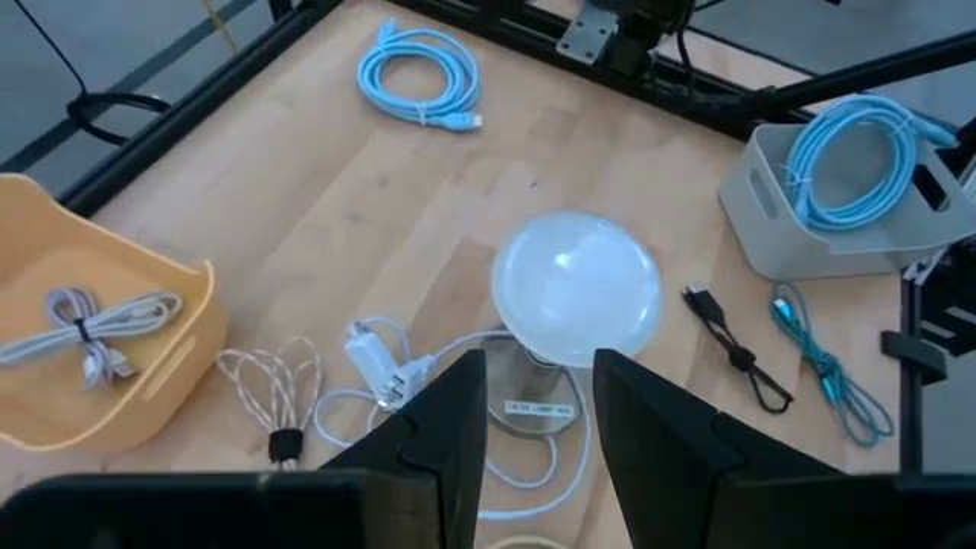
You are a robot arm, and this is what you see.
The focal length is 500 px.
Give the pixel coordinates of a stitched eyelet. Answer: no stitched eyelet in view
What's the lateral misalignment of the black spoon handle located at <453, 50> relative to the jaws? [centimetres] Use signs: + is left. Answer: no black spoon handle in this image
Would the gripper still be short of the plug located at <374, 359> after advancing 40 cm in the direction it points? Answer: no
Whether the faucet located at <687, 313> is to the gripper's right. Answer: not visible
